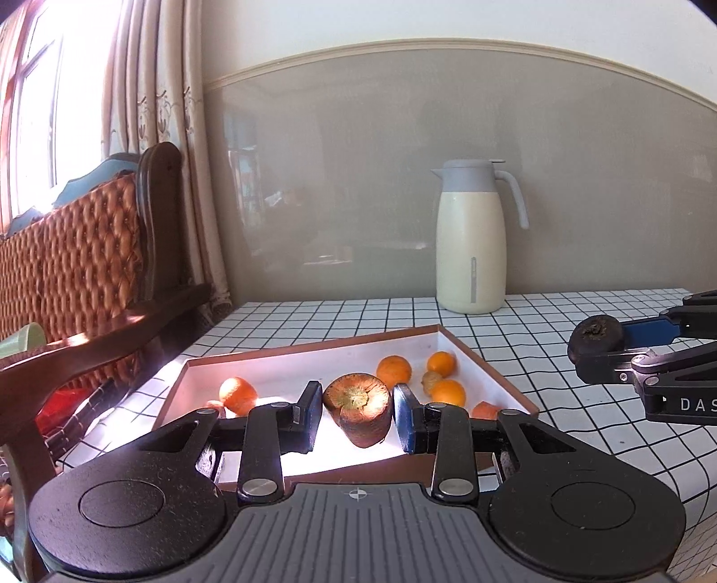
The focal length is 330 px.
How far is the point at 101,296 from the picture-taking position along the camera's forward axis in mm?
574

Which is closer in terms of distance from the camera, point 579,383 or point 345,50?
point 579,383

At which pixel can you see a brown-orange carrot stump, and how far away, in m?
(358, 408), 0.139 m

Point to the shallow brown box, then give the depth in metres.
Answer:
[488, 372], 0.316 metres

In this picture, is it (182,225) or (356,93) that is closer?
(356,93)

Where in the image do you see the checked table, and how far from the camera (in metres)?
(537, 332), 0.476 metres

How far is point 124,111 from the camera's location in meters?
0.579

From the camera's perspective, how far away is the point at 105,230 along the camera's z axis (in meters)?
0.569

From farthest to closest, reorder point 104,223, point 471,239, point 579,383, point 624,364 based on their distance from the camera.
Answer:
point 104,223
point 471,239
point 579,383
point 624,364

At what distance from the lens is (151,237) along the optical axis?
1.887 ft

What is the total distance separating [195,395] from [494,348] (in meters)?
0.403

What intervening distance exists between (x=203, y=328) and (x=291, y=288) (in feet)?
0.764

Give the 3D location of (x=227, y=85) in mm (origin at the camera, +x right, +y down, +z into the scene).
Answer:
(-306, -525, 615)

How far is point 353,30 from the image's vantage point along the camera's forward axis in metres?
0.550

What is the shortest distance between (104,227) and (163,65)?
41.5 centimetres

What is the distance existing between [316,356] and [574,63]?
0.815 metres

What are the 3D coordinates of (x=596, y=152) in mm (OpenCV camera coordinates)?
(526, -349, 544)

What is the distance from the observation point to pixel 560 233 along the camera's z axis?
2.033ft

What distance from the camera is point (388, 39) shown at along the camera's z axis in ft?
1.798

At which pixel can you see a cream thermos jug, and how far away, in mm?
(471,237), 527 mm

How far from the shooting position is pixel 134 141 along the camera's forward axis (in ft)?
1.987
